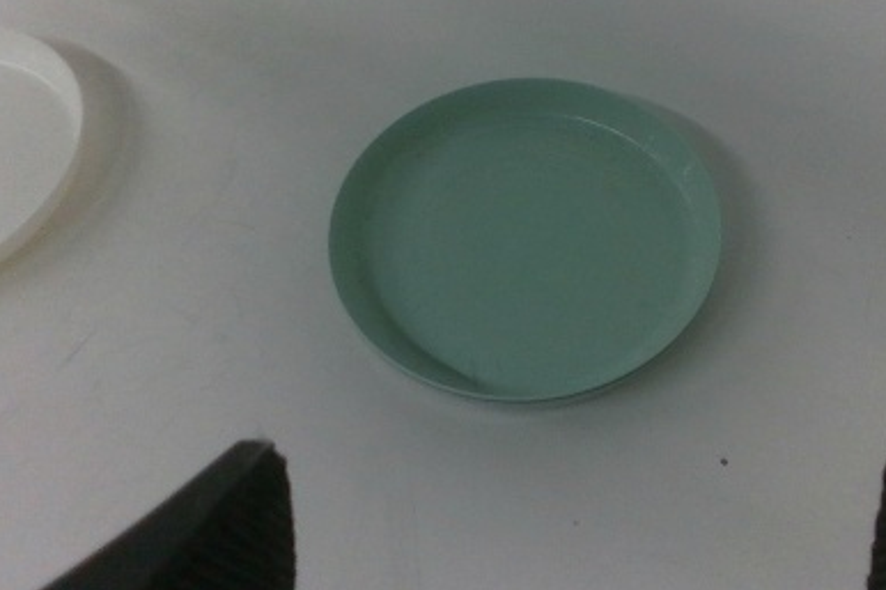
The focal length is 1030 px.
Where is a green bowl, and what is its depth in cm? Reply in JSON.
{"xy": [526, 210], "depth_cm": 51.8}
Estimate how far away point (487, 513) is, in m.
0.429
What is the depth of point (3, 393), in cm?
47.7
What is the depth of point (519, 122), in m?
0.551
